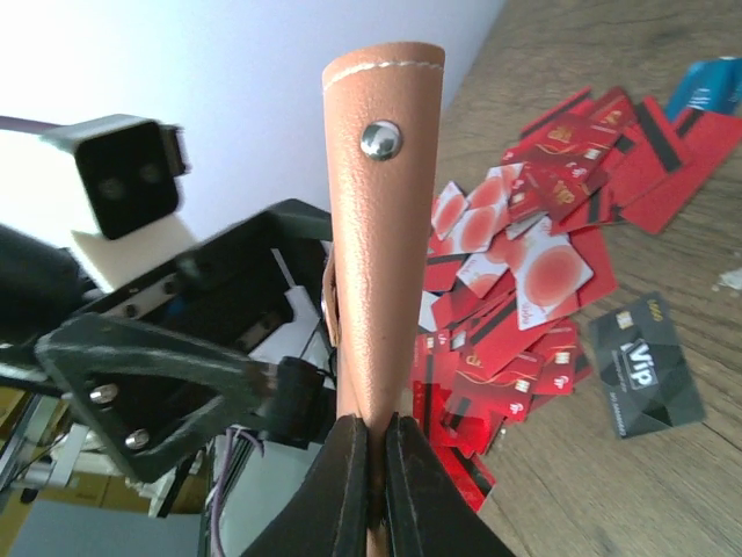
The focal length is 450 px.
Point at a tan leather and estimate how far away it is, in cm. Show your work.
Position in the image: (385, 81)
Edges: (357, 414), (384, 45)
Size in pixels = √((384 − 357)² + (414 − 45)²) = 370 px
Real size ≈ 6.6 cm
Distance = focal length × real size ÷ size in pixels = 450 × 6.6 ÷ 370 = 8.0 cm
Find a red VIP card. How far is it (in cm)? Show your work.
Position in the image: (452, 203)
Edges: (434, 227), (460, 191)
Size in pixels = √((460 − 434)² + (227 − 191)²) = 44 px
Real size ≈ 5.5 cm
Distance = focal length × real size ÷ size in pixels = 450 × 5.5 ÷ 44 = 56.2 cm
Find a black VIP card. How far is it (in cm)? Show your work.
Position in the image: (645, 374)
Edges: (626, 306), (662, 429)
Size in pixels = √((662 − 626)² + (429 − 306)²) = 128 px
Real size ≈ 8.2 cm
Distance = focal length × real size ÷ size in pixels = 450 × 8.2 ÷ 128 = 28.8 cm
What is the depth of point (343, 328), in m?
0.089
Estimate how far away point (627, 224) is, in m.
0.331
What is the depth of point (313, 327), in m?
0.823
